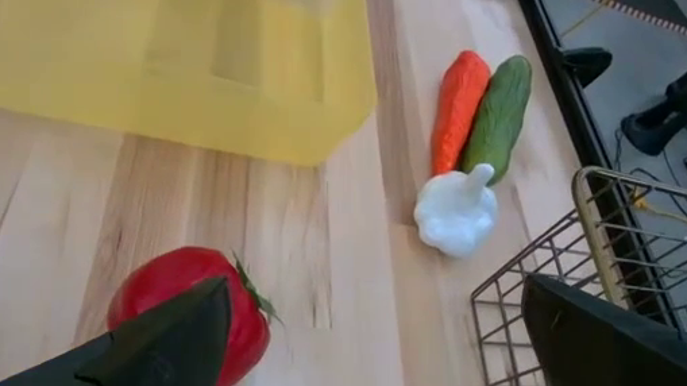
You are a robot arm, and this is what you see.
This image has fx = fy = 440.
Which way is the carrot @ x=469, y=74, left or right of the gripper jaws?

right

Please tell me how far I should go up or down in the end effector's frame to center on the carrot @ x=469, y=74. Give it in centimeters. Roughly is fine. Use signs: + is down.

-4

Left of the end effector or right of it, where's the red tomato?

left

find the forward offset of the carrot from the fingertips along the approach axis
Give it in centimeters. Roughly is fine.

31

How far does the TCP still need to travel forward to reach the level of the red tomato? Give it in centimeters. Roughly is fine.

7

